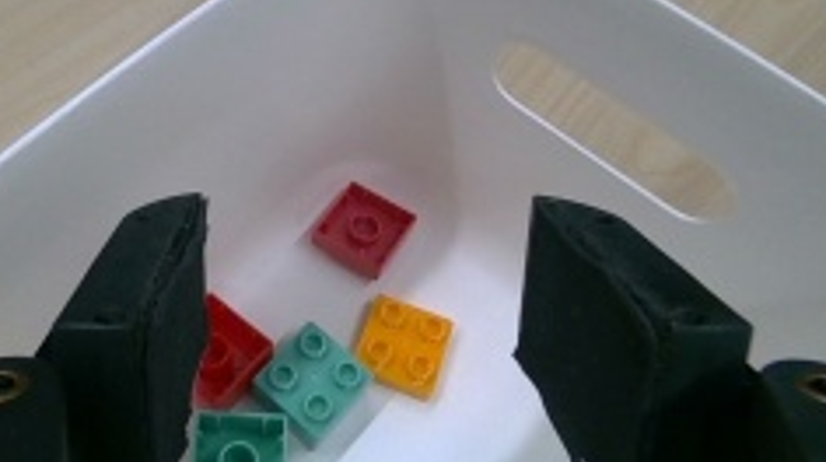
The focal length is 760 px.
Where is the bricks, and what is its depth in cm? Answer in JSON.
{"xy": [316, 383], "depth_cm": 27.1}
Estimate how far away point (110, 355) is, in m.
0.072
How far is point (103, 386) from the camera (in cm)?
7.3
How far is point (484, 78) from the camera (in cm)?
25.4
